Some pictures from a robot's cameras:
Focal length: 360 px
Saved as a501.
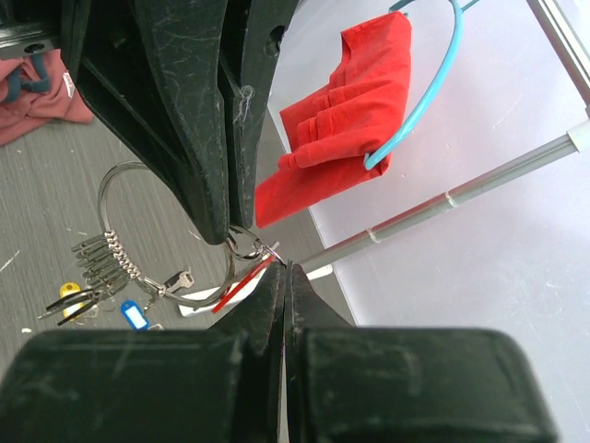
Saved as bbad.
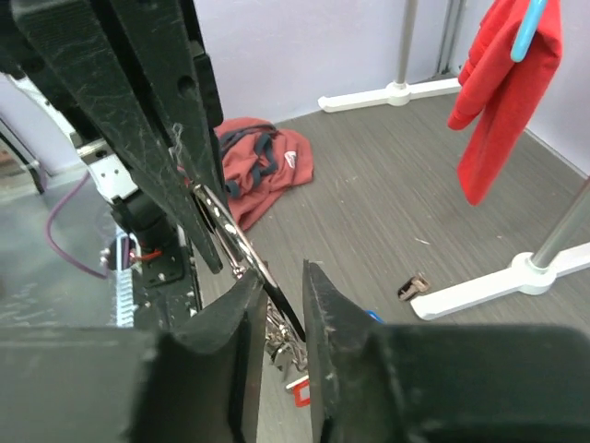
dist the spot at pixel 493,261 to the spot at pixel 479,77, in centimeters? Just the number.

31.3

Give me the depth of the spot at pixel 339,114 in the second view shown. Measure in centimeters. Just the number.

83.9

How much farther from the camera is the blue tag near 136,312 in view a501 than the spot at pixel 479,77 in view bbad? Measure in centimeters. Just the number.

13.2

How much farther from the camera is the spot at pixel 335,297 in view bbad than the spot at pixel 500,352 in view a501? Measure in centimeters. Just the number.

7.0

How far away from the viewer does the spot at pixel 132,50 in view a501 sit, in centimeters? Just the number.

10.8

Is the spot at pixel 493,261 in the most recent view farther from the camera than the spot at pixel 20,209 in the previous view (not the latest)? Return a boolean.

True

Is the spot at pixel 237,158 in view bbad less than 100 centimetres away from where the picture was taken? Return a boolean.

True

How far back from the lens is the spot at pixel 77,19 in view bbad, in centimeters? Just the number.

11.2

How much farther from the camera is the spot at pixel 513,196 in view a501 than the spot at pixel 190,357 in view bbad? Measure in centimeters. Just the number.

57.1

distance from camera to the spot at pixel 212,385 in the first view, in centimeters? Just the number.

3.3

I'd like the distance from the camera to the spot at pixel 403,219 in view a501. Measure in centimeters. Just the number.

46.8

